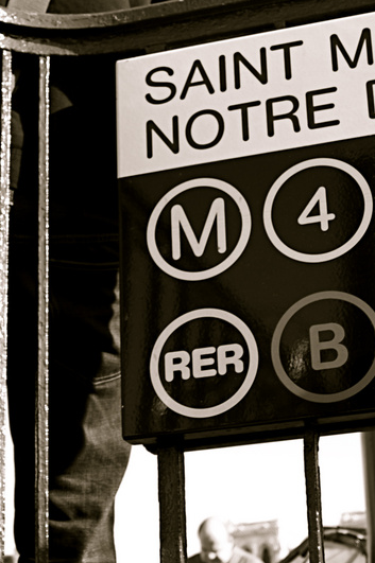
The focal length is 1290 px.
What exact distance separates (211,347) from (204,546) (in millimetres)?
6995

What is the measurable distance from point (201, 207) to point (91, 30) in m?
0.40

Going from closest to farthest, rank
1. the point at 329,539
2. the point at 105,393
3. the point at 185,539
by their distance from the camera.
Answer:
the point at 185,539
the point at 105,393
the point at 329,539

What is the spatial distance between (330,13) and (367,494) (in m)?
2.50

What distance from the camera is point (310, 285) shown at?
5.53 ft

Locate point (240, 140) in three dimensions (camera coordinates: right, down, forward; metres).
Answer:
(0.07, -0.20, 1.80)

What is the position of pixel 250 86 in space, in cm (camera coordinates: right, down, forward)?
(9, -28, 183)

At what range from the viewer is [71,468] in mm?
2098

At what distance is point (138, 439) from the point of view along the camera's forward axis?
1702mm

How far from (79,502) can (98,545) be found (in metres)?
0.08

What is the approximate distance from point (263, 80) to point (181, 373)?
17.5 inches

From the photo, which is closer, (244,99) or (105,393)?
(244,99)

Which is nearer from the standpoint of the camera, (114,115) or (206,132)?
(206,132)

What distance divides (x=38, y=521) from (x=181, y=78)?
66 cm

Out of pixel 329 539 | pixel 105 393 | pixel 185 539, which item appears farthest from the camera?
pixel 329 539

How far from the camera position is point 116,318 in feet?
7.14

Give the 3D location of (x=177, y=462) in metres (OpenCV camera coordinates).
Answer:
(-0.01, 0.24, 1.70)

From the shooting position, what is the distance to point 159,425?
5.54ft

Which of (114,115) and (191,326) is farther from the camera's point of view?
(114,115)

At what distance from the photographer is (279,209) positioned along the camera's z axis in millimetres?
1736

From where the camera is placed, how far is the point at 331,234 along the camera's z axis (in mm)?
1701

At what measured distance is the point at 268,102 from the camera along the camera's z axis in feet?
5.93

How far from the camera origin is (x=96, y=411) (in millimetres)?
2144
